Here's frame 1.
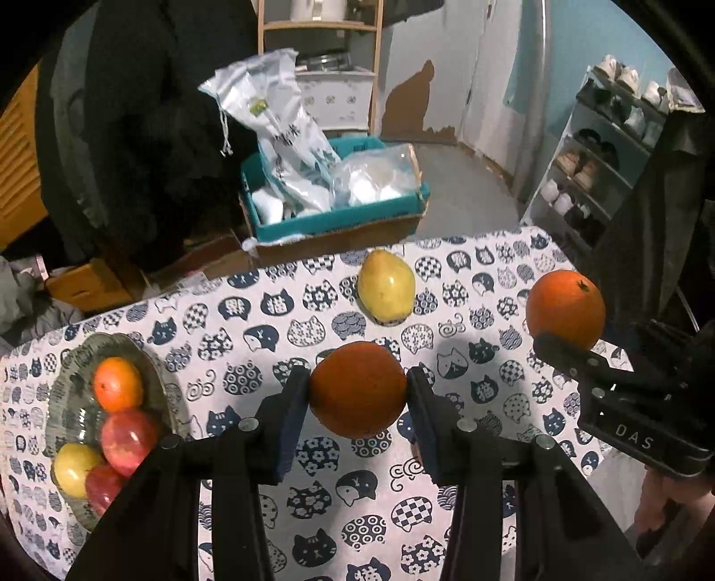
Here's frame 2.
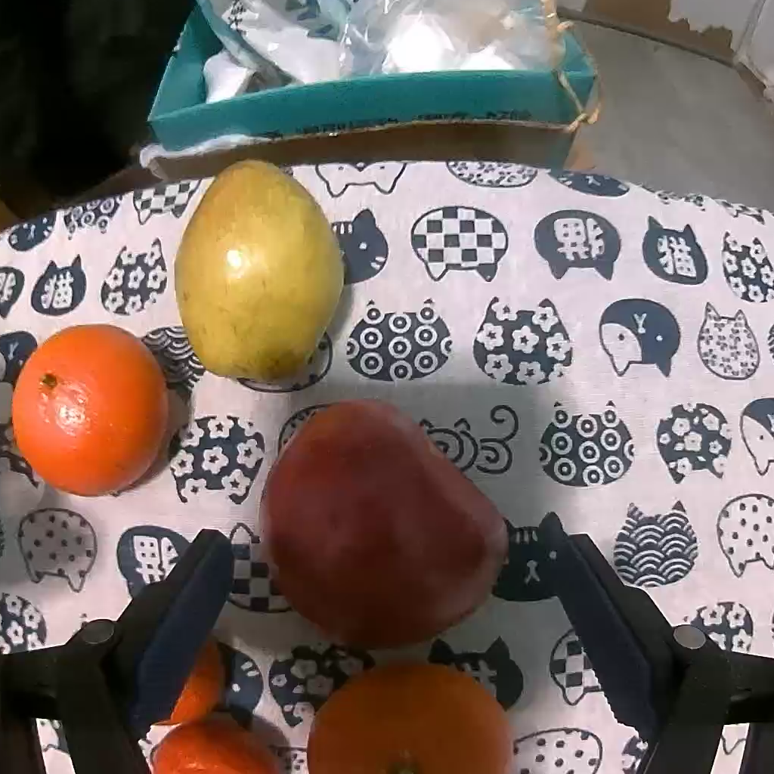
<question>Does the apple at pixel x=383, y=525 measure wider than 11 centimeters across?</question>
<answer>no</answer>
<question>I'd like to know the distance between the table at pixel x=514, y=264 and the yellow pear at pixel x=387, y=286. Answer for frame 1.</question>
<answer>approximately 26.0 centimeters</answer>
